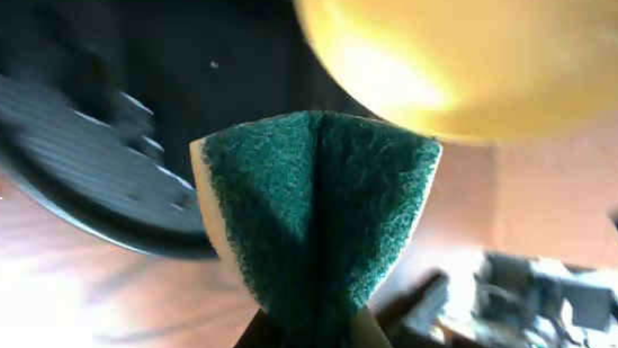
How far off is pixel (125, 60) from pixel (388, 235) (centimetres)? 21.3
How far off is pixel (516, 110) from pixel (561, 107) (centimetres)? 2.3
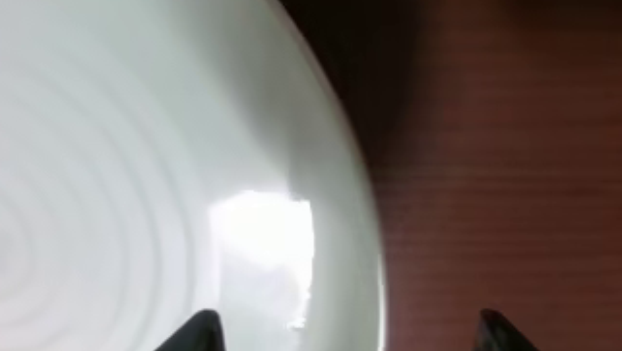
How far off is pixel (216, 350) from pixel (417, 291) (centimetres)? 9.6
How far off is pixel (396, 115) from pixel (576, 239) (centimetres)? 6.0
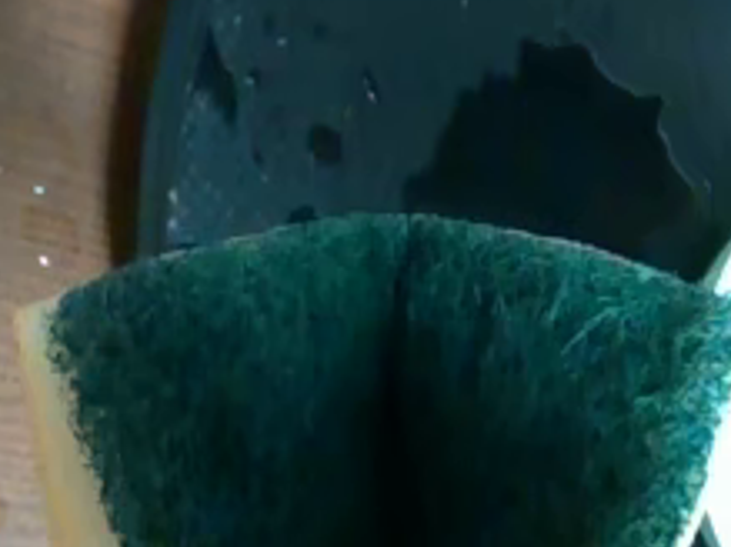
How far off is pixel (632, 231) from pixel (595, 445) (centimetres)? 31.3
How far off is pixel (255, 158) from pixel (428, 8) (centimetres)? 7.6
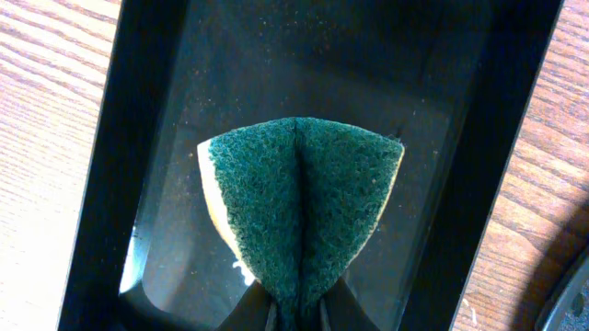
How far off is pixel (111, 30) from pixel (445, 164) (centimetres)? 21.6
How far off is pixel (26, 291) from pixel (16, 220) (centimetres)? 4.8
